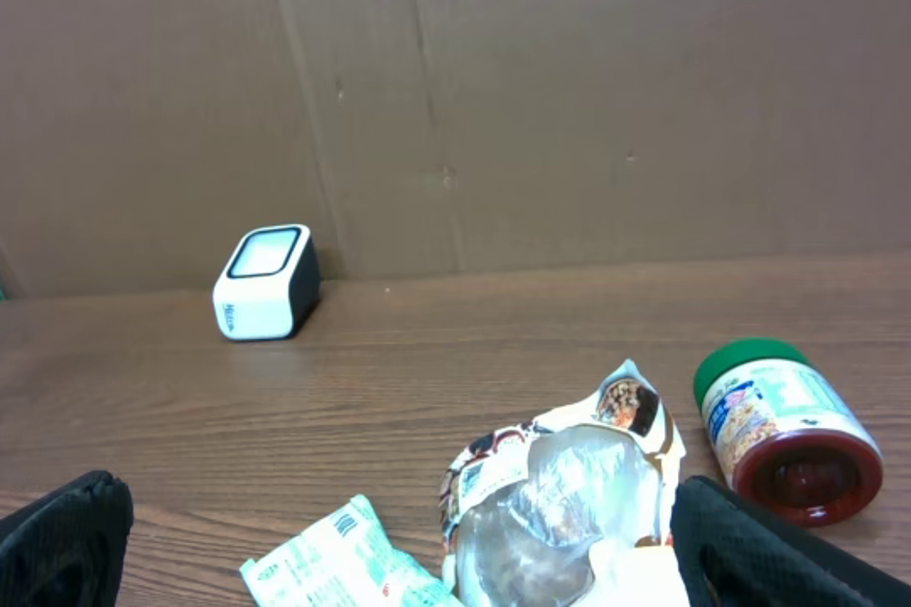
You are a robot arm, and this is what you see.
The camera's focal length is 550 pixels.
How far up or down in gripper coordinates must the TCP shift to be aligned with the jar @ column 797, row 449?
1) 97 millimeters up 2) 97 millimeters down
2
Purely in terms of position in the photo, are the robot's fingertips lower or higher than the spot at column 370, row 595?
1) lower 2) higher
2
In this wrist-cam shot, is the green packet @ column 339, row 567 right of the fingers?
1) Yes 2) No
2
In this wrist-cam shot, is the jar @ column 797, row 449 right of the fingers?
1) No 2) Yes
2
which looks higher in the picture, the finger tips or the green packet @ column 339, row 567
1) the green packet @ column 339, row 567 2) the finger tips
2
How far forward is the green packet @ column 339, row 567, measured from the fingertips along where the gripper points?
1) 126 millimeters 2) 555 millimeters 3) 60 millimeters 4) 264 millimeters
1
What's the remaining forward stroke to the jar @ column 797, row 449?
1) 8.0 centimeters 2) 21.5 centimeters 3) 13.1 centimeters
3
